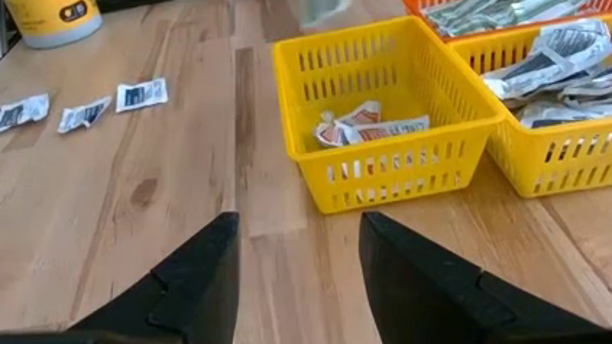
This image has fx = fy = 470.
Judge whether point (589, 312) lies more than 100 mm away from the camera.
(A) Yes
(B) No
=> (A)
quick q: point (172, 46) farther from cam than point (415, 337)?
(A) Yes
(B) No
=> (A)
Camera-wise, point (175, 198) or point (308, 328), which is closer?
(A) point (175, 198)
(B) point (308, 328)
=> (B)
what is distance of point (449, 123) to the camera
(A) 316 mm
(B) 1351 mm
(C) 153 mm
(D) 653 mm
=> (A)
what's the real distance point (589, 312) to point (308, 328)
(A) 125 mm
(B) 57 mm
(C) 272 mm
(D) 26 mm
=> (A)
